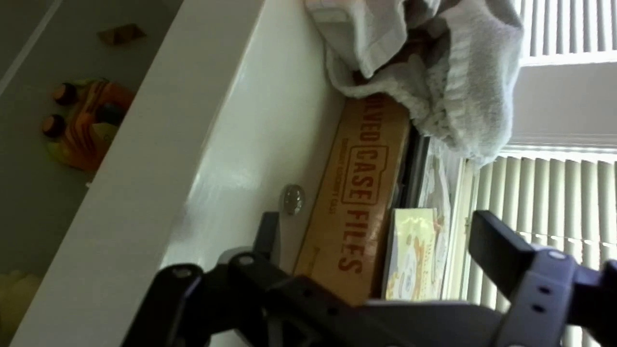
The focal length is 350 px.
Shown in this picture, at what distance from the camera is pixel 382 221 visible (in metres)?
0.233

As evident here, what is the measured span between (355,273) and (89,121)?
391mm

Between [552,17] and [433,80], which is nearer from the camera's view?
[433,80]

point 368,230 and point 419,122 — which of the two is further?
point 419,122

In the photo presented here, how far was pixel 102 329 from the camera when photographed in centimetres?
13.6

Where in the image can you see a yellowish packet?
(410,250)

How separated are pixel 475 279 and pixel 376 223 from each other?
0.359m

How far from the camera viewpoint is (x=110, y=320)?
13.7cm

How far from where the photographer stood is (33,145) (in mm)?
431

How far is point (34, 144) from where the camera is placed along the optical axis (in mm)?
432

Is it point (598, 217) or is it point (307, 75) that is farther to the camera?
point (598, 217)

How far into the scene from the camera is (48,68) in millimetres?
439

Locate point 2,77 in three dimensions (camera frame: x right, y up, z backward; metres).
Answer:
(-0.353, 0.112, -0.405)

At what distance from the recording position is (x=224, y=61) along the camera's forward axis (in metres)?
0.176

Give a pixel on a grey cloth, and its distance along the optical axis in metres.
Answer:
[472,72], 0.247 metres

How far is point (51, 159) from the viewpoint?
1.470ft

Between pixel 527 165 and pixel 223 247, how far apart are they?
0.530 meters

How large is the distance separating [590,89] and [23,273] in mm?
792

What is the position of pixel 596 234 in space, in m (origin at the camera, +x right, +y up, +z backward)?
(0.383, -0.079, -0.476)
